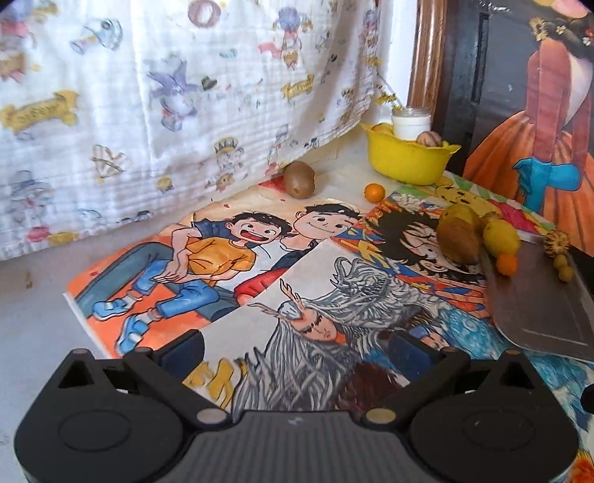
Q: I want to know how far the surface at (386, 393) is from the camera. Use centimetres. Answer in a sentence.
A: The distance between the lens and the surface at (386, 393) is 16.6 cm.
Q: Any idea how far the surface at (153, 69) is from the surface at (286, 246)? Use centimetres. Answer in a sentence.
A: The vector from the surface at (153, 69) to the surface at (286, 246) has a length of 23.4 cm.
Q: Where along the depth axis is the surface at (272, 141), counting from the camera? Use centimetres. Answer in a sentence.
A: Seen from the camera, the surface at (272, 141) lies at a depth of 36.2 cm.
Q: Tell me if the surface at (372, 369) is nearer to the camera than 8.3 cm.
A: no
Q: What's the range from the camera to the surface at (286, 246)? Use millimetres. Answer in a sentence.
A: From the viewpoint of this photo, the surface at (286, 246) is 329 mm away.
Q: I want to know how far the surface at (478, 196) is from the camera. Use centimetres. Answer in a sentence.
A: The distance from the camera to the surface at (478, 196) is 57.1 cm.
